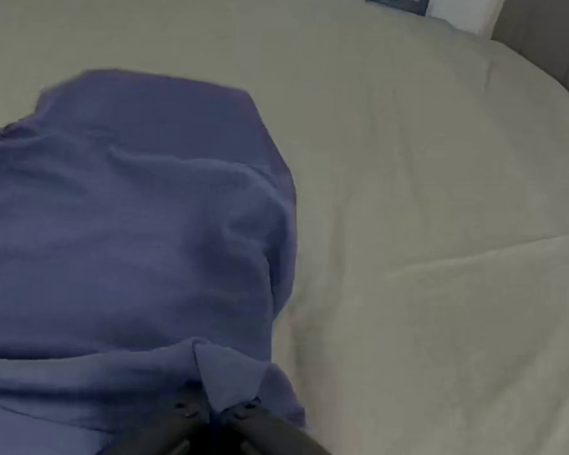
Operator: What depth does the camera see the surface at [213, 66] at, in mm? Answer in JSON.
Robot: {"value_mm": 367}
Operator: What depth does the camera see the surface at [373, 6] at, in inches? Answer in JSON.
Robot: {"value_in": 28.9}
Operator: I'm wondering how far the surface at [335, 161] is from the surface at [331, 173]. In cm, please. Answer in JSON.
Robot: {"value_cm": 1.6}
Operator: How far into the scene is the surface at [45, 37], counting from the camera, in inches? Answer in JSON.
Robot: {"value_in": 14.8}
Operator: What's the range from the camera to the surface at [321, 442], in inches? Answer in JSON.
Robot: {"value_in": 6.5}
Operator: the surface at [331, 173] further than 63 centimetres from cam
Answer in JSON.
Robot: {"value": false}
